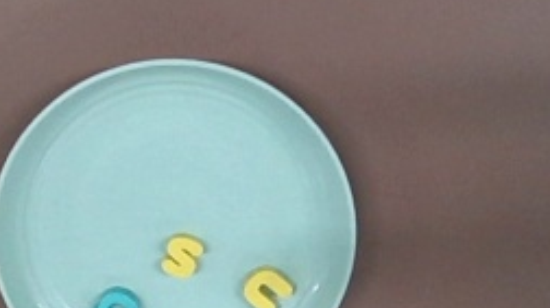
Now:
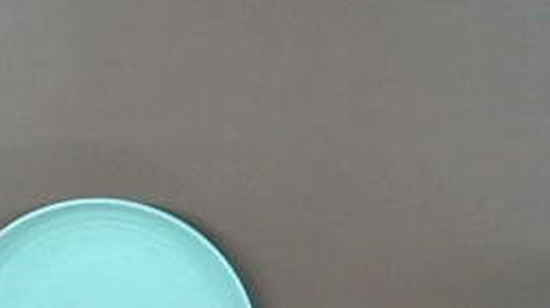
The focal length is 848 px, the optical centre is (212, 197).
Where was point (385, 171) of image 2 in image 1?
[492, 0]
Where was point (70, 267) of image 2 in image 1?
[129, 141]
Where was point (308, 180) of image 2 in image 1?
[402, 17]
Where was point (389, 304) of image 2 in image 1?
[498, 156]
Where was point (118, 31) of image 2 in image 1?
out of view
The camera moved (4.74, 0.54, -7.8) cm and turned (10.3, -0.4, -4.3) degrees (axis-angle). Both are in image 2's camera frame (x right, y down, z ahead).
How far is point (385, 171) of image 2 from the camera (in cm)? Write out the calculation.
Same point in image 1: (492, 0)
Lens distortion: small
Without the rotation = (492, 0) rotated by (-10.3, 0.4, 4.3) degrees = (500, 177)
Disparity in x = 500 - 385 = 115 px
Pixels from centre = 500 - 212 = 288 px
Depth = (focal length * move right - pixels from centre * move ahead) / disparity = (848 * 4.74 - 288 * (-7.8)) / 115 = (4019.52 - (-2246.4)) / 115 = 6265.92 / 115 = 54.5 cm
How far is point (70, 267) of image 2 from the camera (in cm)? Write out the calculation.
Same point in image 1: (129, 141)
Lens distortion: small
Without the rotation = (129, 141) rotated by (-10.3, 0.4, 4.3) degrees = (133, 288)
Disparity in x = 133 - 70 = 63 px
Pixels from centre = 133 - 212 = -79 px
Depth = (focal length * move right - pixels from centre * move ahead) / disparity = (848 * 4.74 - (-79) * (-7.8)) / 63 = (4019.52 - 616.2) / 63 = 3403.32 / 63 = 54.0 cm
